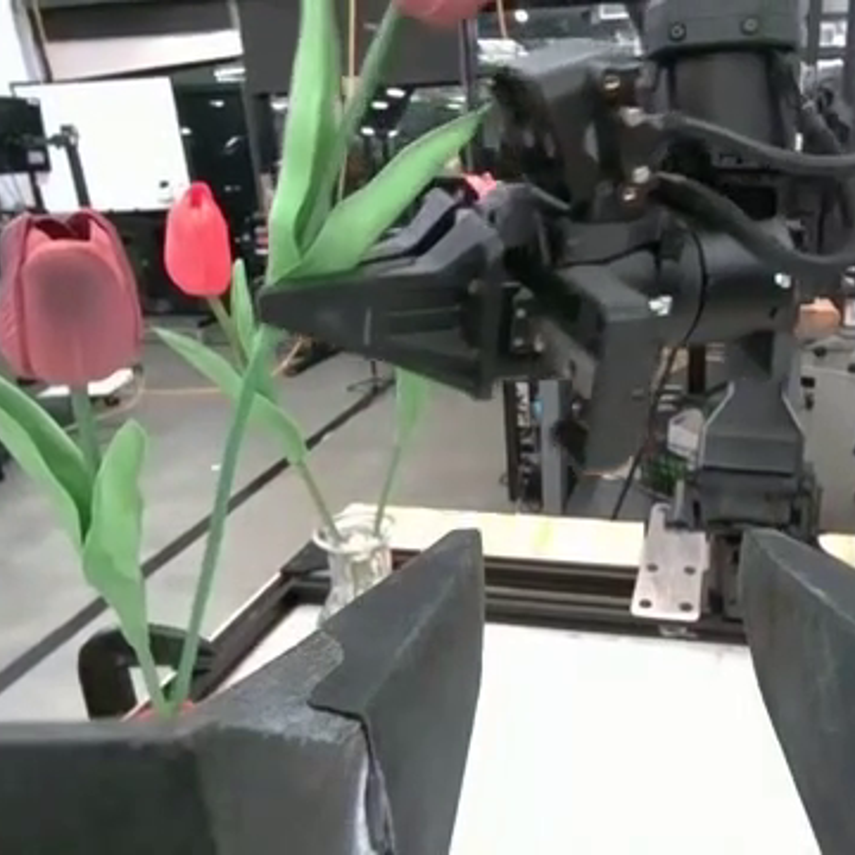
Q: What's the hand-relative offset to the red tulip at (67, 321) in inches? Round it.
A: left: 5, up: 1, forward: 3
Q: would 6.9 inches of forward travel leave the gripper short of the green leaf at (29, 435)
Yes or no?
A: No
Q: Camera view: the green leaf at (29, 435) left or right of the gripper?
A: left
